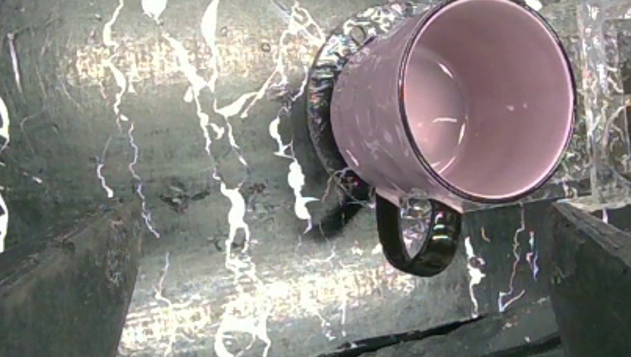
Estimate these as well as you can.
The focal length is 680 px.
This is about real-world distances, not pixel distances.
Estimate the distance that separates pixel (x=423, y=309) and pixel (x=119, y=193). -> 16.8cm
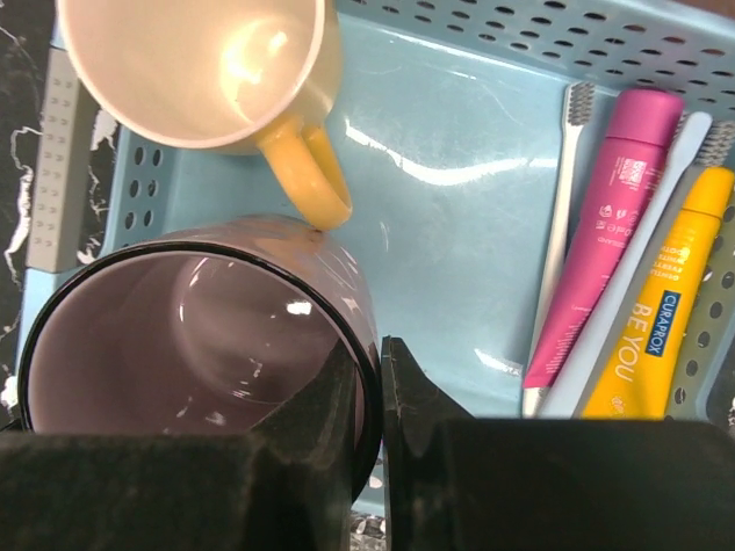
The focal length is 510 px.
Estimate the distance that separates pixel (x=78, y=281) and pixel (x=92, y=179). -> 17.6cm
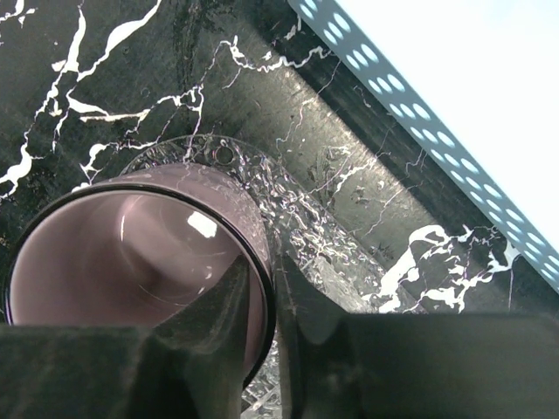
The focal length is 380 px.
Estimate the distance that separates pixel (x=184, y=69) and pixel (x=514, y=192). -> 15.5cm
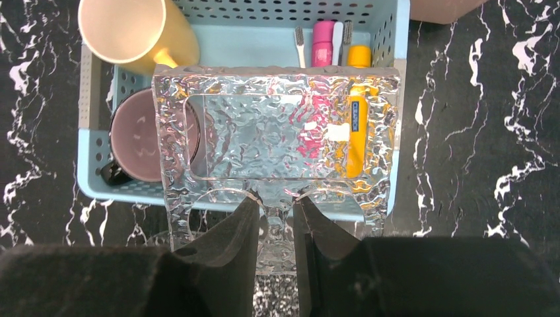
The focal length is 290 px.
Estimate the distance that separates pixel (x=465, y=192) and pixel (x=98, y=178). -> 39.7cm
